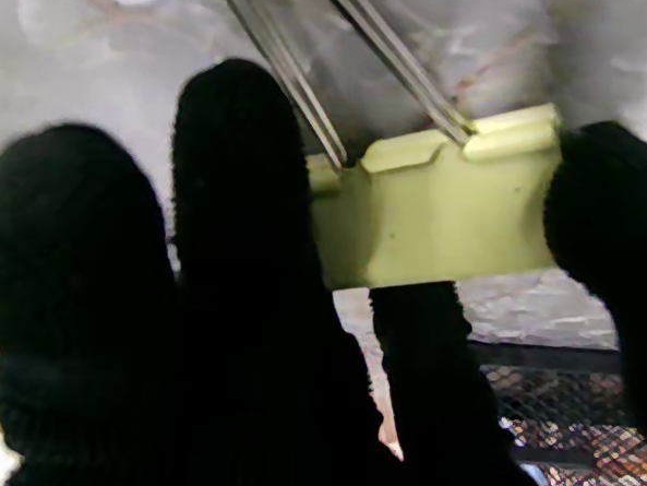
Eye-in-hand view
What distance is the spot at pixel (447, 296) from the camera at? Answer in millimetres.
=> approximately 135 mm
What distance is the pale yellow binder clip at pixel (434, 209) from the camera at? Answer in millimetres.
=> approximately 112 mm
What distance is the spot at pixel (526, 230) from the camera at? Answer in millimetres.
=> approximately 105 mm
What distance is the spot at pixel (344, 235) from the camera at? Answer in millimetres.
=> approximately 122 mm
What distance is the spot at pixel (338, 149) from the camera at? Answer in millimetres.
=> approximately 117 mm
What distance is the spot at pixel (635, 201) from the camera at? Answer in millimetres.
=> approximately 77 mm
